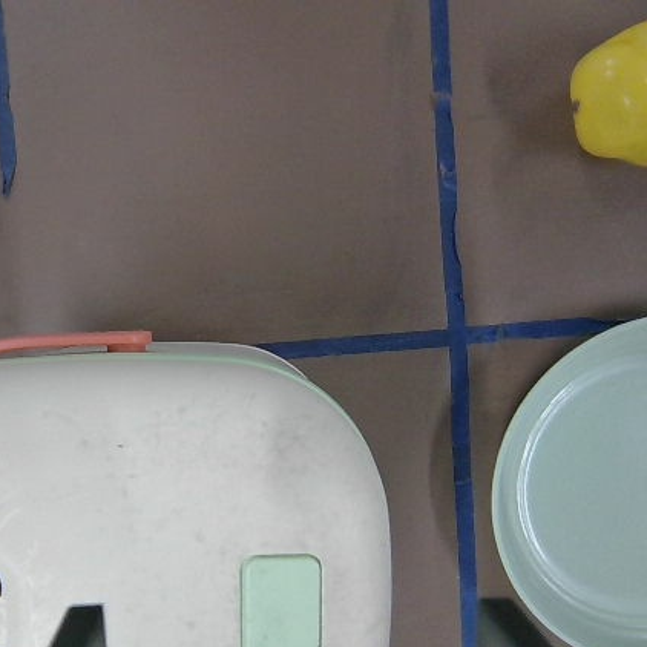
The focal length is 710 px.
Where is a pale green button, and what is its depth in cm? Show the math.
Position in the image: (281, 583)
Endpoints: (241, 622), (321, 622)
Size in pixels = 321 - 241 = 80 px
Actual size ~ 2.6 cm
Distance from the camera = focal length * actual size / size in pixels = 710 * 2.6 / 80 = 23.1 cm
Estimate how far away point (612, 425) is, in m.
0.394
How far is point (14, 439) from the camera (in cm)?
22.7
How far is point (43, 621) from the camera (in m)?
0.230
